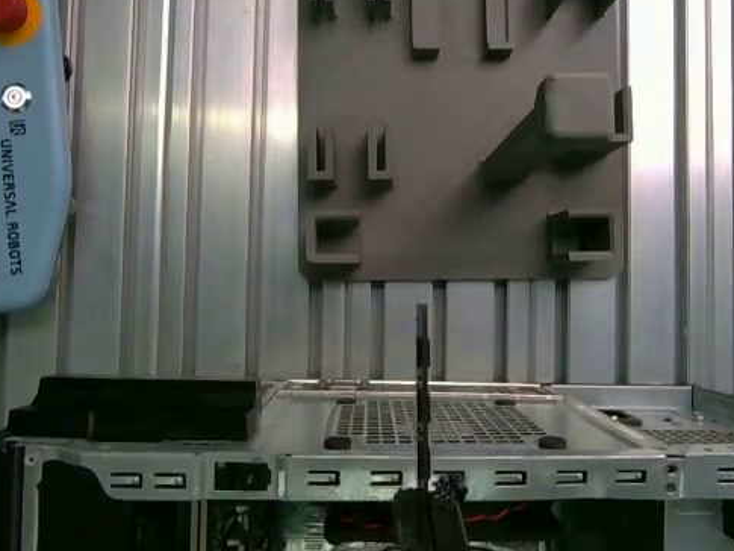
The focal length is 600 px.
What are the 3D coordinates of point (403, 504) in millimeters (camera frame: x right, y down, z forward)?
(9, 58, 151)

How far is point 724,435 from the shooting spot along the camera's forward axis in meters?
0.301

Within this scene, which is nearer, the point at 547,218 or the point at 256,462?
the point at 256,462

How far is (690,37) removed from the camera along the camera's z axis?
0.385 meters

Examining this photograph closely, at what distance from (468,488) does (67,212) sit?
28.1 cm

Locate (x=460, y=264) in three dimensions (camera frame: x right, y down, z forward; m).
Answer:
(0.060, -0.007, 0.378)

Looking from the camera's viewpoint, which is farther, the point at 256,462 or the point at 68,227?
the point at 68,227

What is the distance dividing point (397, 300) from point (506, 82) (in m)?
0.156

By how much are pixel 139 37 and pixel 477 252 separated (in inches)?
10.12

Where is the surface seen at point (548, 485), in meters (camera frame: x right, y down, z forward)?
(0.065, 0.075, 0.211)

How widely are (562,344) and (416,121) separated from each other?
0.170m

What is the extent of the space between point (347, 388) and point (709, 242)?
253mm

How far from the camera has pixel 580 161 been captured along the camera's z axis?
0.379 m

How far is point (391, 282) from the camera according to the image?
1.252ft

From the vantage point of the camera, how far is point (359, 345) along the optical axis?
38.0 centimetres

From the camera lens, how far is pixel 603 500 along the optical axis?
0.935 feet

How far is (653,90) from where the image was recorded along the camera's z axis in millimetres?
384

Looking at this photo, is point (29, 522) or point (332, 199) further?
point (332, 199)

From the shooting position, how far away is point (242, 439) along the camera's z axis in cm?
22.8

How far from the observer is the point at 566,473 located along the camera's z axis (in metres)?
0.211

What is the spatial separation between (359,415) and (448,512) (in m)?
0.140
